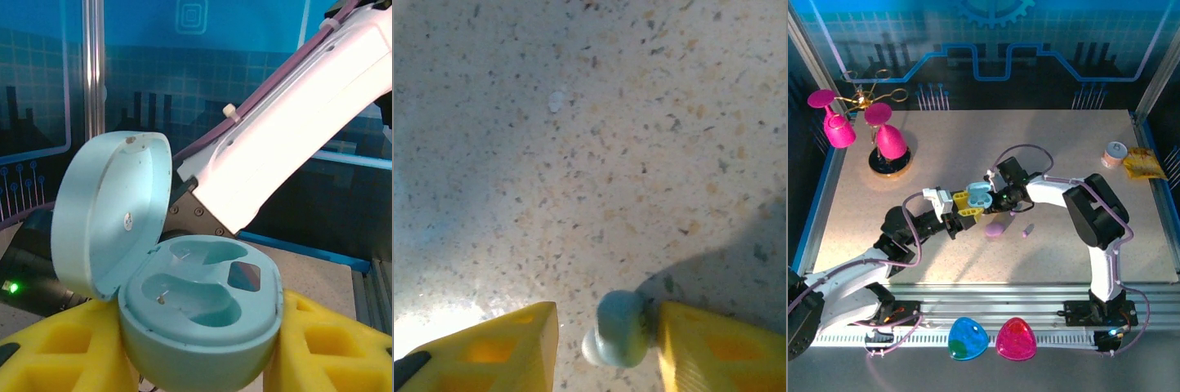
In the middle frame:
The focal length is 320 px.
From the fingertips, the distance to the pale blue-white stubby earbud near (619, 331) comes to 0.7 centimetres.
